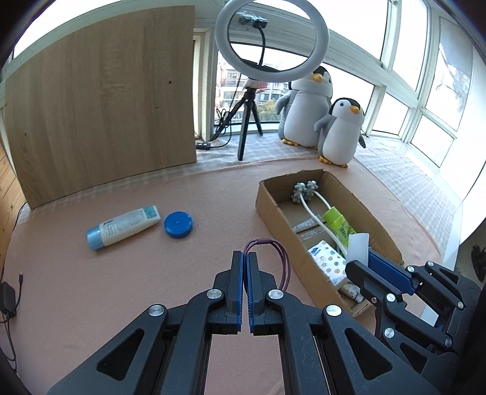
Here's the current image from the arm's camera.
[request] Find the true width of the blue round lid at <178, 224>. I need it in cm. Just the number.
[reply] 4.8
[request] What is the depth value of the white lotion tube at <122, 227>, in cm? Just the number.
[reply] 26.0
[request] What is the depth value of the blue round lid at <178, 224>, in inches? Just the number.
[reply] 11.6
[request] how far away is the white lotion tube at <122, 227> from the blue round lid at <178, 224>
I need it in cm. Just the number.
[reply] 9.8
